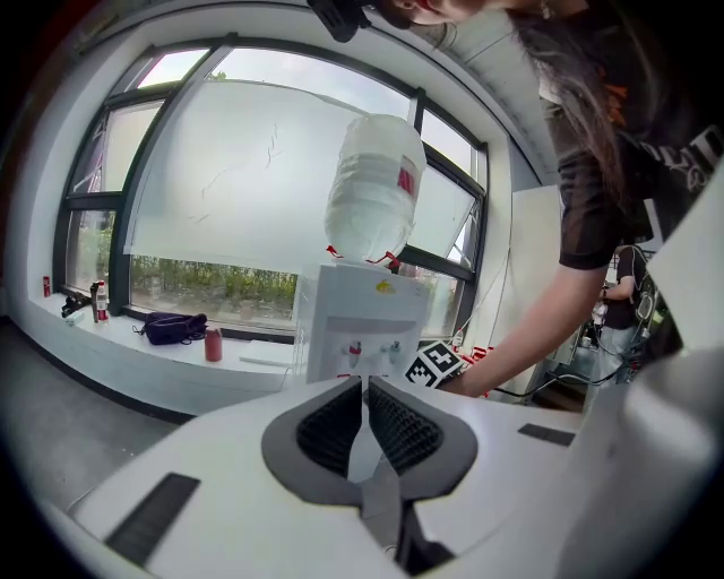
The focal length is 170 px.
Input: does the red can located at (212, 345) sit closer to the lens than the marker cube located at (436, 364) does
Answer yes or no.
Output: no
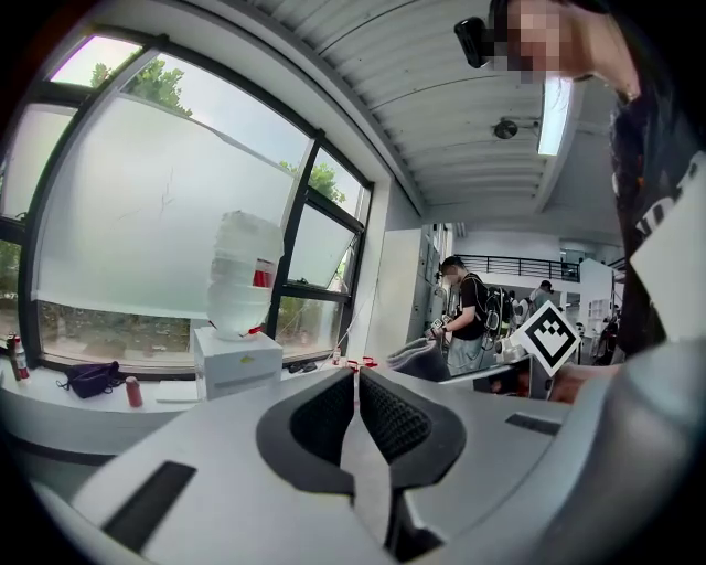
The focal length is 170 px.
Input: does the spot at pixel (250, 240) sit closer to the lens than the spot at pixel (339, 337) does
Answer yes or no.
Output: yes
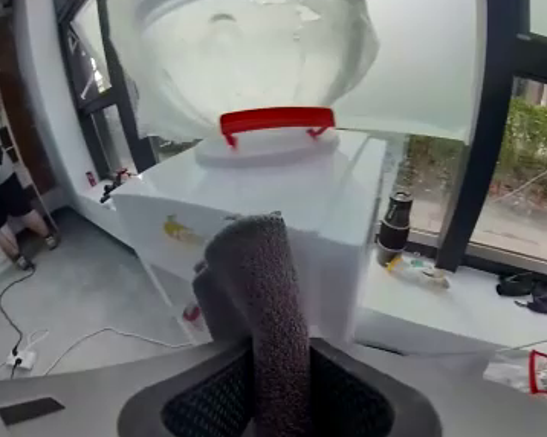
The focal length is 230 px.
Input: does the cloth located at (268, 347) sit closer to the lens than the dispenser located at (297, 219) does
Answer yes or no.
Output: yes
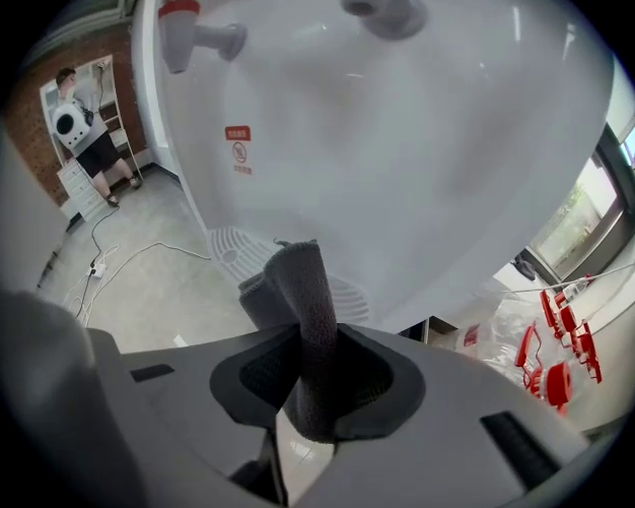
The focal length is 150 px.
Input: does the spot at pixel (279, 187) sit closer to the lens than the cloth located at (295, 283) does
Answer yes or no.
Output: no
